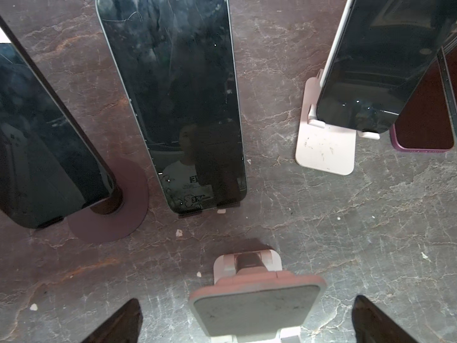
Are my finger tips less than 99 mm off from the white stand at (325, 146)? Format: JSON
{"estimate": false}
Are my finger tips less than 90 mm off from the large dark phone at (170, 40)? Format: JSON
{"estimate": false}
